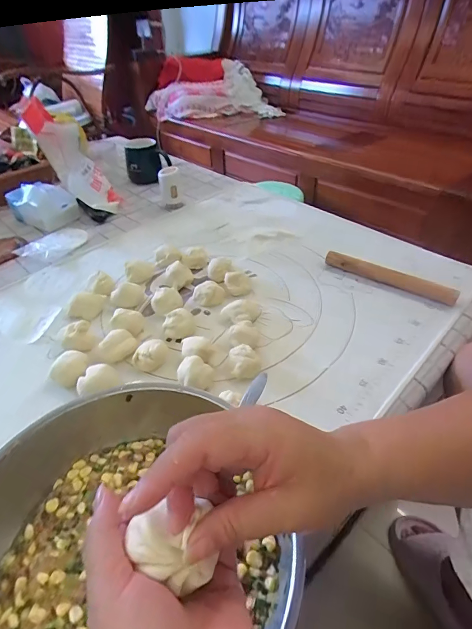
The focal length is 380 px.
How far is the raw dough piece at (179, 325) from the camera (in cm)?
53.9
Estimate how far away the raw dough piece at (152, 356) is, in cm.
49.4
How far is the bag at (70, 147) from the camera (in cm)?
77.7
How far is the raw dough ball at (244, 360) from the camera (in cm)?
48.2
